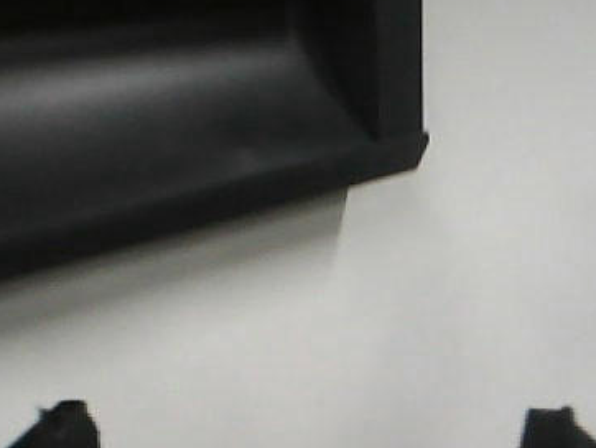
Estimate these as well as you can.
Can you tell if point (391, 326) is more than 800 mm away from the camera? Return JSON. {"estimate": false}
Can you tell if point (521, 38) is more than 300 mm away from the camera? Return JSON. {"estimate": true}
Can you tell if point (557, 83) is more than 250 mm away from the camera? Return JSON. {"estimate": true}
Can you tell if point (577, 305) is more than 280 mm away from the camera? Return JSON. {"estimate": true}
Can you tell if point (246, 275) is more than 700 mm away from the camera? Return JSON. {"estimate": false}
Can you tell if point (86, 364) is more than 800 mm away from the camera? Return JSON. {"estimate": false}
